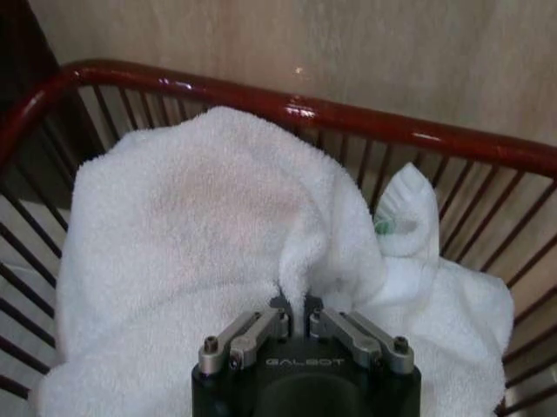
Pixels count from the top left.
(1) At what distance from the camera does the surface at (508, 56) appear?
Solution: 0.189 meters
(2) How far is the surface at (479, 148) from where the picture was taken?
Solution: 0.199 meters
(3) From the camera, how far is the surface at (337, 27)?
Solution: 0.203 meters
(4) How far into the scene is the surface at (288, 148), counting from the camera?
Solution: 0.195 meters
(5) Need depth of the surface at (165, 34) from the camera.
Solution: 0.223 meters
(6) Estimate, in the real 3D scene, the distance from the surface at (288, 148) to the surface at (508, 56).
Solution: 0.155 meters
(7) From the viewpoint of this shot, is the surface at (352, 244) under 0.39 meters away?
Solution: yes
